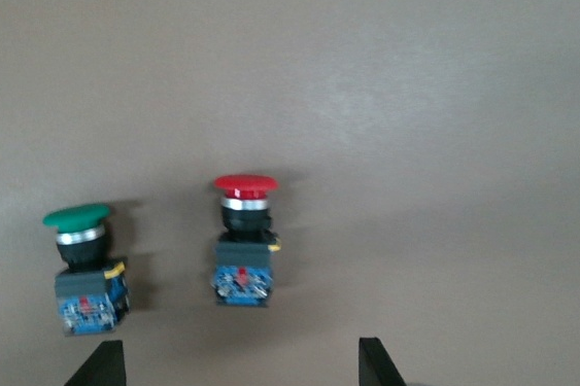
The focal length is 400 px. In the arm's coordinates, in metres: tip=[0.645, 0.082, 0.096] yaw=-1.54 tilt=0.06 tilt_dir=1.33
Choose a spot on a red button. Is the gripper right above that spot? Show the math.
Red button: pixel (244, 251)
Going straight down, the gripper lands at: (256, 285)
Offset right in the picture ≈ -0.007 m
Offset up in the picture ≈ 0.022 m
Picture right, in the arm's axes = (cos(yaw), sin(yaw)) = (cos(-1.54), sin(-1.54)) = (0.031, -1.000)
Picture up, in the arm's axes = (-sin(yaw), cos(yaw)) = (1.000, 0.031)
Move = offset right × picture right + offset up × picture up = -0.007 × (0.031, -1.000) + 0.022 × (1.000, 0.031) = (0.022, 0.008) m
Target = tip + move = (0.645, 0.082) + (0.022, 0.008) = (0.667, 0.090) m
Distance to move = √(0.022² + 0.008²) = 0.023 m
Lined up (within 0.02 m)? 0.023 ≥ 0.02, so no
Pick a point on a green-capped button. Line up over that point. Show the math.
Green-capped button: pixel (87, 272)
Going straight down, the gripper lands at: (256, 285)
Offset right in the picture ≈ -0.107 m
Offset up in the picture ≈ 0.008 m
Picture right, in the arm's axes = (cos(yaw), sin(yaw)) = (cos(-1.54), sin(-1.54)) = (0.031, -1.000)
Picture up, in the arm's axes = (-sin(yaw), cos(yaw)) = (1.000, 0.031)
Move = offset right × picture right + offset up × picture up = -0.107 × (0.031, -1.000) + 0.008 × (1.000, 0.031) = (0.005, 0.107) m
Target = tip + move = (0.645, 0.082) + (0.005, 0.107) = (0.650, 0.189) m
Distance to move = √(0.005² + 0.107²) = 0.107 m
Lined up to begin with (within 0.02 m)? 0.107 ≥ 0.02, so no
